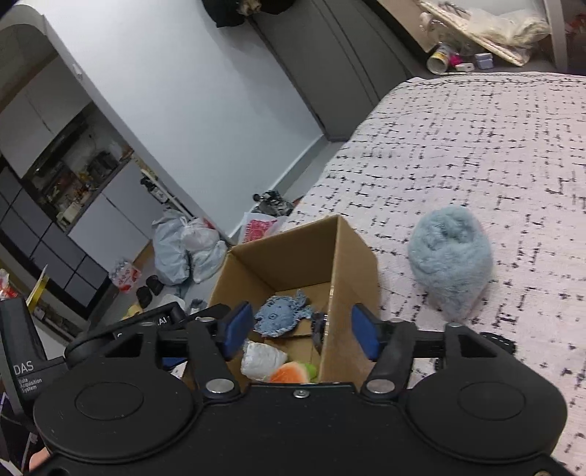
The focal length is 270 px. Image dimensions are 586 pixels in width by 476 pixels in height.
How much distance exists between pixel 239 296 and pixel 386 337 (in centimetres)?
23.8

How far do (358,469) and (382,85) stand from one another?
1377 mm

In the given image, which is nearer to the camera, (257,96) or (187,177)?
(187,177)

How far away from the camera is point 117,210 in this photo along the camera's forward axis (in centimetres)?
188.2

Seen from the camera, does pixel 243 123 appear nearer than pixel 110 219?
Yes

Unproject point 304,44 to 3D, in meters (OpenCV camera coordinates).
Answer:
(0.016, -1.011, 1.142)

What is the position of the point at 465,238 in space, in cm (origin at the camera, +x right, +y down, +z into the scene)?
(13.3, -0.3, 19.3)

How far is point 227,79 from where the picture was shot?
3.840ft

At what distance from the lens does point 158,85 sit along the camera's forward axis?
0.96m

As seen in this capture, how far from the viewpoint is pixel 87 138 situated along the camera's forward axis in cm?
187.9

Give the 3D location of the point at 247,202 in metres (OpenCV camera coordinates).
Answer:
(-0.280, -0.204, 1.399)

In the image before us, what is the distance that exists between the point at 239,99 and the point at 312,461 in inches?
57.62

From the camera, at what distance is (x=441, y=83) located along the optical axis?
0.47 m

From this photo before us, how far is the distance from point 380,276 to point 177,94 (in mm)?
1226

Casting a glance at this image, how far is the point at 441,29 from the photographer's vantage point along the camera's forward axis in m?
0.55

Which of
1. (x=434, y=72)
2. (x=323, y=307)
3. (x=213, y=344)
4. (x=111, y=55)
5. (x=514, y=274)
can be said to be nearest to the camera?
(x=213, y=344)

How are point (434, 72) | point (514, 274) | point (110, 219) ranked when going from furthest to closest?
1. point (110, 219)
2. point (434, 72)
3. point (514, 274)

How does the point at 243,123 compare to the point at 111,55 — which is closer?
the point at 111,55

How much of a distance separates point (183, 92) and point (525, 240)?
1.34 m

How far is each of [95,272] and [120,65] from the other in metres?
2.15

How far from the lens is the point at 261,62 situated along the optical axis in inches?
49.74

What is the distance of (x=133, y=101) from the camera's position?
91.4cm

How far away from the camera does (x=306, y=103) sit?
59.25 inches
